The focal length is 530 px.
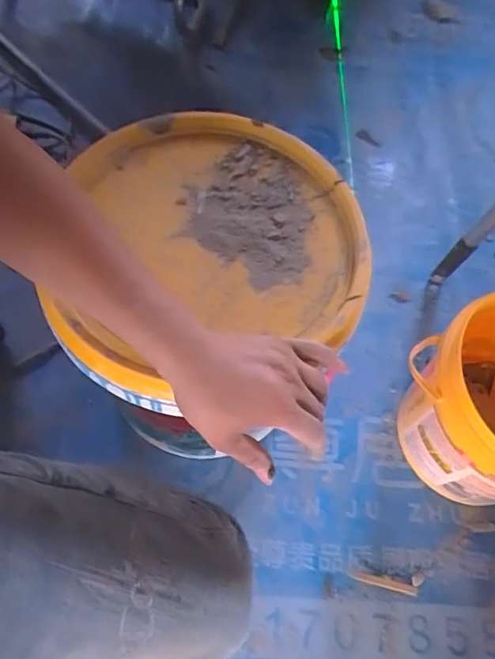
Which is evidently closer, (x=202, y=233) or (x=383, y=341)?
(x=202, y=233)

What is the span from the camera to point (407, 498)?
736mm

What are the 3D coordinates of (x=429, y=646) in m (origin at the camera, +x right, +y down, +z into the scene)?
(0.229, 0.399, 0.664)

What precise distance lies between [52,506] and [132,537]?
0.069m

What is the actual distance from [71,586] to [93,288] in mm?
228

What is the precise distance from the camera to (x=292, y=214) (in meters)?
0.518

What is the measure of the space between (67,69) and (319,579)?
0.894 metres

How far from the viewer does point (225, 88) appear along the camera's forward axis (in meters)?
0.954

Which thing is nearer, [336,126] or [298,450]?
[298,450]

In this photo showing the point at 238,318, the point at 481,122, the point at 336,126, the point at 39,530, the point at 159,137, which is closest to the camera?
the point at 39,530

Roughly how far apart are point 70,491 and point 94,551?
5.6 cm

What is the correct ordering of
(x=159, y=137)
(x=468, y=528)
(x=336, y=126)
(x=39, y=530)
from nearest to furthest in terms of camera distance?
1. (x=39, y=530)
2. (x=159, y=137)
3. (x=468, y=528)
4. (x=336, y=126)

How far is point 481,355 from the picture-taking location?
0.779 m

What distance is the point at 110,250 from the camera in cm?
37.7

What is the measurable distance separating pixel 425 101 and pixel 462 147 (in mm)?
111

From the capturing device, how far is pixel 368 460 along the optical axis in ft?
2.463

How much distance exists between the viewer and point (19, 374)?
74.9cm

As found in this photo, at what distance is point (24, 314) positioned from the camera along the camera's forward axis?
802 mm

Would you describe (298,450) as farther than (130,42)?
No

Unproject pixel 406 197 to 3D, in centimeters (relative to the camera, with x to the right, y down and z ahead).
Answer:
(28.1, -23.4, 93.8)

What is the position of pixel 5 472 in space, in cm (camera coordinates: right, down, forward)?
(-20.5, 12.1, 44.7)

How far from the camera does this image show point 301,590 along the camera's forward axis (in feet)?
2.219

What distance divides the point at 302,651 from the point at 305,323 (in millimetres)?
437
